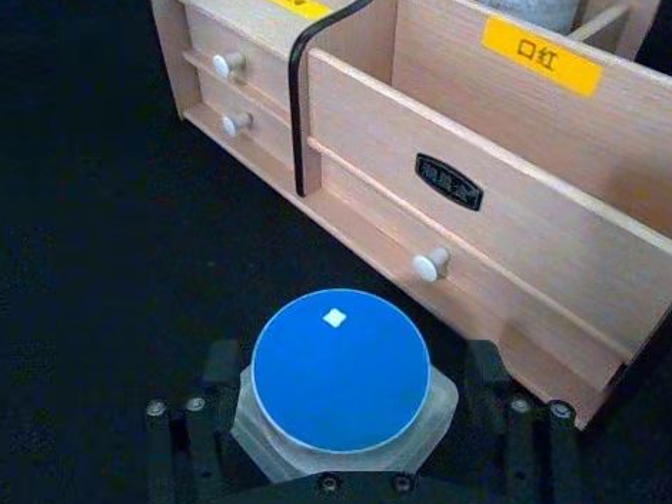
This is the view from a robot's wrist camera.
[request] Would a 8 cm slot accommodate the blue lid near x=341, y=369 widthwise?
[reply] Yes.
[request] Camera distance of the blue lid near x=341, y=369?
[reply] 16.6 cm.
